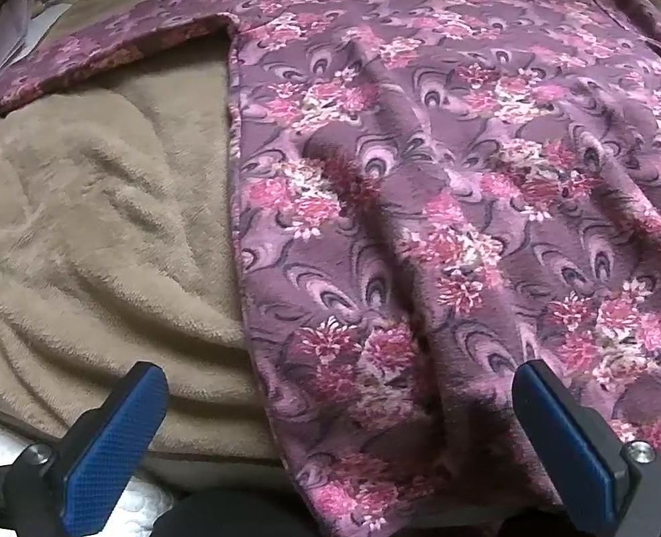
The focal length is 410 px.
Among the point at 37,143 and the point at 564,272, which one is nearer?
the point at 564,272

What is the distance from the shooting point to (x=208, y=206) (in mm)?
214

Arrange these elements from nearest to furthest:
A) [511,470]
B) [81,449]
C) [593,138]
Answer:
[81,449], [511,470], [593,138]

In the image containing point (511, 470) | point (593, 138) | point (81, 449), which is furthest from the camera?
point (593, 138)

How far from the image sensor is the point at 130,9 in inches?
13.57

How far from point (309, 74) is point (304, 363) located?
18.8 cm

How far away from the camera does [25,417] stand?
18.9cm

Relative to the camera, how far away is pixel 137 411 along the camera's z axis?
0.303ft

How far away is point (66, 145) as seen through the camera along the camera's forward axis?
9.64 inches

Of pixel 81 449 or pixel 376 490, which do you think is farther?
pixel 376 490

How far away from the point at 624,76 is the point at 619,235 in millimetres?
181

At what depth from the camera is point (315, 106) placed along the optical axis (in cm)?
23.9

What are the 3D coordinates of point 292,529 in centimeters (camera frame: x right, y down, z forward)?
(-2.1, 13.5, 18.2)

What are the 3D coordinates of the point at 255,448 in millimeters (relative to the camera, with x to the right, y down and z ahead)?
(-38, 89, 189)

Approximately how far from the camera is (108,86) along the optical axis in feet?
0.899

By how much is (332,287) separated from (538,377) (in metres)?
0.112

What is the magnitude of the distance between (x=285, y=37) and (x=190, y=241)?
0.592 feet

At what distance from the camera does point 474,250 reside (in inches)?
7.33

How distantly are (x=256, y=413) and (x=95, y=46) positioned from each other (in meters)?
0.346

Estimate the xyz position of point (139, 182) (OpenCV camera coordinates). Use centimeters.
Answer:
(-11.5, -5.0, 22.4)

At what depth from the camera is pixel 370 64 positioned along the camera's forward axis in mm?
246

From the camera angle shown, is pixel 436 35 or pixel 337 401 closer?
pixel 337 401

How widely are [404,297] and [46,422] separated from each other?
0.731 ft
